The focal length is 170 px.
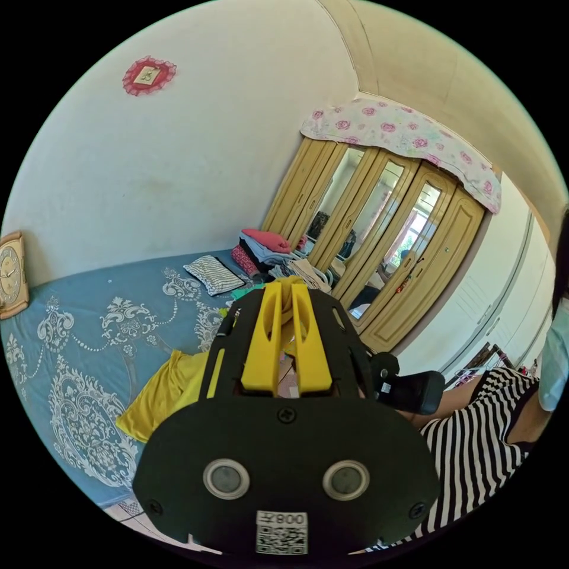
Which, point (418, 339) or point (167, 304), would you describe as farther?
point (418, 339)

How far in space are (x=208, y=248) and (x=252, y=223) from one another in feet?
1.985

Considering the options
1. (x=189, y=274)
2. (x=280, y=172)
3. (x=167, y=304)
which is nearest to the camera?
(x=167, y=304)

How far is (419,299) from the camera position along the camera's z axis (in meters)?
1.471

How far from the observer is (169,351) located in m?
0.673

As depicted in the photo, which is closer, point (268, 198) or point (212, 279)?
point (212, 279)

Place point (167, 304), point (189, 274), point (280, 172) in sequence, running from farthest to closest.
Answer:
point (280, 172), point (189, 274), point (167, 304)

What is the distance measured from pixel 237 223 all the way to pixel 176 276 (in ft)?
2.957

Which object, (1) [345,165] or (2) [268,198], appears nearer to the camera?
(1) [345,165]

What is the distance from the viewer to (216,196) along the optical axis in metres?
1.249

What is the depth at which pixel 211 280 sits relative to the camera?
1.190 meters

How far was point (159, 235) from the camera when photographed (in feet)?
3.401

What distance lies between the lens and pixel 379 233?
4.704 feet

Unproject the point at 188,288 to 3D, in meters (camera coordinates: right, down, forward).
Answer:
(-0.718, -0.008, 1.077)

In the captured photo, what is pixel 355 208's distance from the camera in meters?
1.264

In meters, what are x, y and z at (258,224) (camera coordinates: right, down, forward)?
(-0.373, -0.795, 1.946)

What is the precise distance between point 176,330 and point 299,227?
1.458m

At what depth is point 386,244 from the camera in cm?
143.7

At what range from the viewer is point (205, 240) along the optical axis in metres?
1.468

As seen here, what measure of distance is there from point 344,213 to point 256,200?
955 millimetres

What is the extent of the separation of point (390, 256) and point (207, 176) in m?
1.870

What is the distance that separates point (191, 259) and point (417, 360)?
265.3 centimetres

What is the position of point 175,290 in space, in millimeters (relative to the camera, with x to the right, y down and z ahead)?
(-783, 9, 997)
